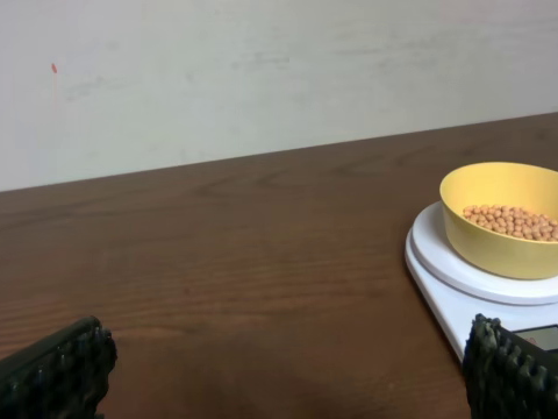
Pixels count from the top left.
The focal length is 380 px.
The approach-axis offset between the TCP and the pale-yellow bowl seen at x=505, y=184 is 9.4 inches.
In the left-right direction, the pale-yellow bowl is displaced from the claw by 7.5 inches right.
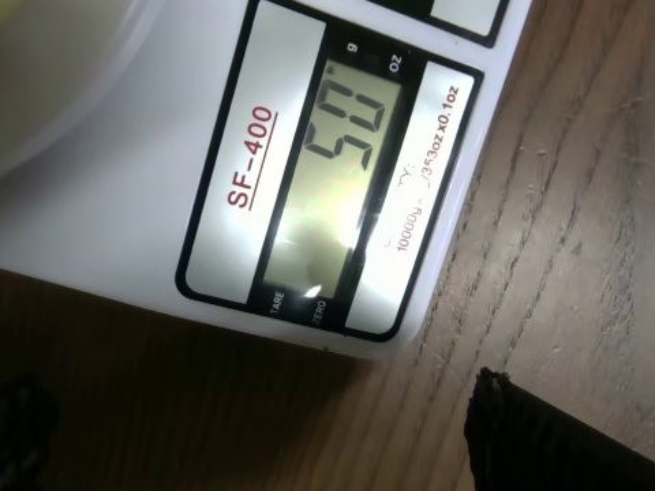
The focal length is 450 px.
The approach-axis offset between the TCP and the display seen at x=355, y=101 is 1.3 inches.
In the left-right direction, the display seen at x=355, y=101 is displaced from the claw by 0.8 inches right.
